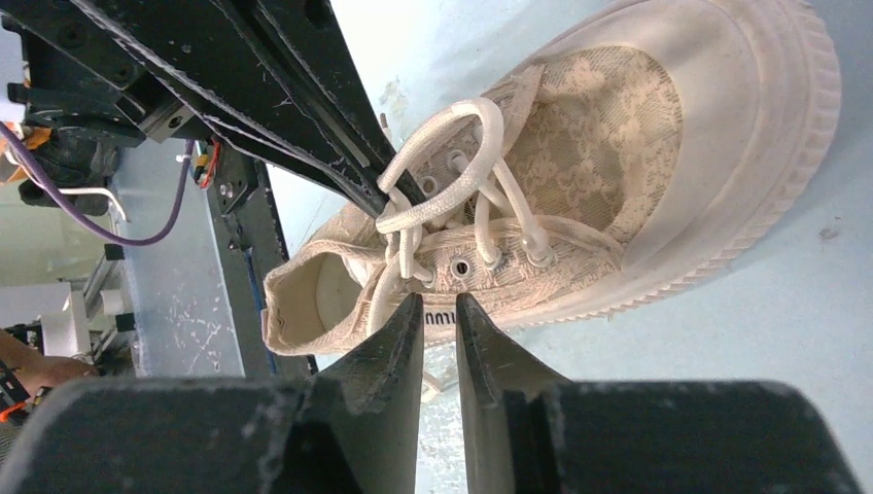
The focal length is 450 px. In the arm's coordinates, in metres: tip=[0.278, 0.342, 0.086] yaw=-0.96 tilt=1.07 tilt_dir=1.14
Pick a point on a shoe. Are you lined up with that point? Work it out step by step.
Shoe: at (607, 175)
Where the gripper would land, going straight down: (489, 292)
Offset right in the picture: about 0.040 m
Offset up in the picture: about 0.043 m
Picture right, in the arm's axes = (cos(yaw), sin(yaw)) = (cos(-0.96), sin(-0.96)) = (0.574, -0.819)
Picture up, in the arm's axes = (-sin(yaw), cos(yaw)) = (0.819, 0.574)
Move = offset right * picture right + offset up * picture up = 0.040 * (0.574, -0.819) + 0.043 * (0.819, 0.574) = (0.058, -0.008) m
Target = tip + move = (0.278, 0.342) + (0.058, -0.008) = (0.336, 0.334) m
Length of the move = sqrt(0.058^2 + (-0.008)^2) = 0.059 m
Lined up (within 0.02 m)? 0.059 >= 0.02, so no
